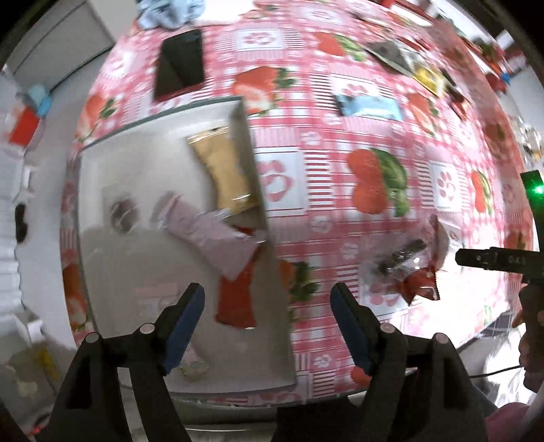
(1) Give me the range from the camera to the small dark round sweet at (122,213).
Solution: 0.169 metres
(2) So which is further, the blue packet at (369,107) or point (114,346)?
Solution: the blue packet at (369,107)
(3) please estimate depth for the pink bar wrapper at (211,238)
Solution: 0.184 metres
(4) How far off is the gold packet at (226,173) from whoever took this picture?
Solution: 0.182 metres
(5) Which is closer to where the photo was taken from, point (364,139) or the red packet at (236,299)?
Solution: the red packet at (236,299)
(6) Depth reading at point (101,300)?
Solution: 0.172 metres
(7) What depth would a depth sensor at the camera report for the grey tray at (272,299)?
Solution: 0.189 metres
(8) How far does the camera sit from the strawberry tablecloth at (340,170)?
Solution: 0.204 metres
